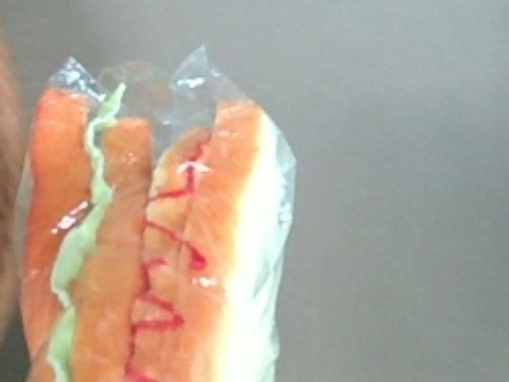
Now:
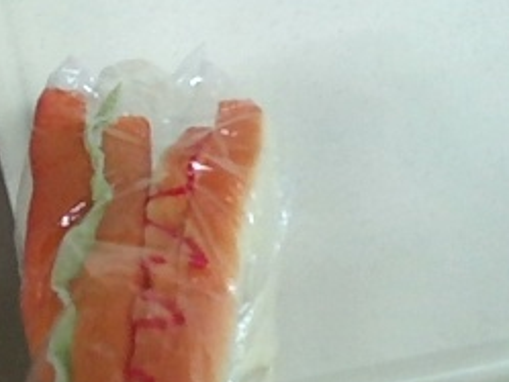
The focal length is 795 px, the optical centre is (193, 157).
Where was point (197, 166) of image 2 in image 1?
moved
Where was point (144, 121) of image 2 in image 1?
moved
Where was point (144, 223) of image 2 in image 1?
moved
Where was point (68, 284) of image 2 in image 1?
moved
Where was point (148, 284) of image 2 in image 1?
moved
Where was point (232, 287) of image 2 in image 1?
moved
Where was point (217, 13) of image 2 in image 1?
out of view
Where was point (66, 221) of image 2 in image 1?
moved
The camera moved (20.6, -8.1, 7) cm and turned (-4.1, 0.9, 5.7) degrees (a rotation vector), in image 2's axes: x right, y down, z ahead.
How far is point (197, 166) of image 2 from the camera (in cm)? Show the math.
Match in image 1: it moved, so can't triangulate
Depth by eye ≈ 16.0 cm
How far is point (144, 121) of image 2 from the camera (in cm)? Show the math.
Match in image 1: it moved, so can't triangulate
Depth by eye ≈ 17.6 cm
